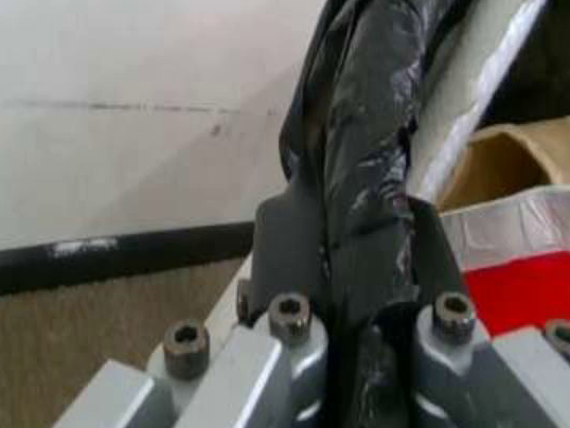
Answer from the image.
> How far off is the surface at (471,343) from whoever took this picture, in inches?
Its depth is about 3.4 inches.
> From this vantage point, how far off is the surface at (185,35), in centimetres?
Roughly 33.6 centimetres from the viewpoint.
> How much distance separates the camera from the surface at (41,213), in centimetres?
40.6 centimetres from the camera.
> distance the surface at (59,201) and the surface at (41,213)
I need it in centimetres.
Just about 1.6 centimetres.
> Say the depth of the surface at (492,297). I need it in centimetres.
It's 13.5 centimetres away.
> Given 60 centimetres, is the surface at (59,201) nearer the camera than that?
Yes.
